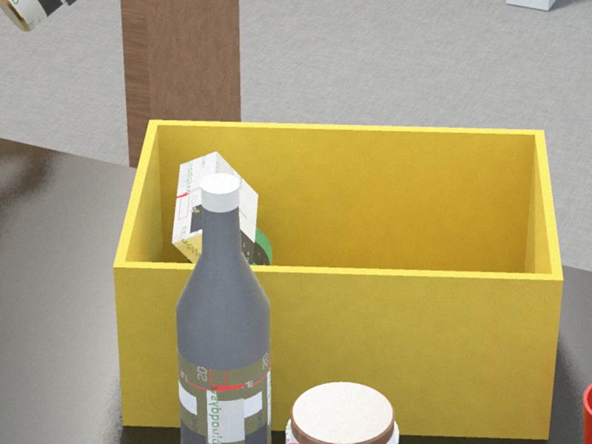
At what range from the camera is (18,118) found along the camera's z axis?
3.422m

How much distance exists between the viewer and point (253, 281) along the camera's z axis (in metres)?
1.462

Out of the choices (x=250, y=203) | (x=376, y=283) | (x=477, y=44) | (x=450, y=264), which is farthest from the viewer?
(x=477, y=44)

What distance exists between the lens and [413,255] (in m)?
1.838

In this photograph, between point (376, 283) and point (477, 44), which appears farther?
point (477, 44)

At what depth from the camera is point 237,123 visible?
5.827 feet

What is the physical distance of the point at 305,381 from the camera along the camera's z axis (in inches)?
63.54

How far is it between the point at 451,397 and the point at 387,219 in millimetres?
260

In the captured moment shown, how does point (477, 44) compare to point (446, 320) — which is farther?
point (477, 44)

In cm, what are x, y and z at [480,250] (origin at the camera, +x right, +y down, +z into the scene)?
(18.4, 2.8, 183.0)

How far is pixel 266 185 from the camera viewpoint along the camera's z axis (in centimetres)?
180.3

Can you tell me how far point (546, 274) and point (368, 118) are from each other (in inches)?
74.37

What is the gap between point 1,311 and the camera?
180.3cm

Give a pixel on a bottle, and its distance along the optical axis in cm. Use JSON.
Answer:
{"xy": [223, 332], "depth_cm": 145.0}

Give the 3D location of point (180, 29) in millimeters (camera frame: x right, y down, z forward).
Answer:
(-190, -319, 3039)

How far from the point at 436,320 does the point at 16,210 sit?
58.1cm

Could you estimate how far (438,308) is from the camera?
5.138 feet

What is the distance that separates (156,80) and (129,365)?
56.19 inches
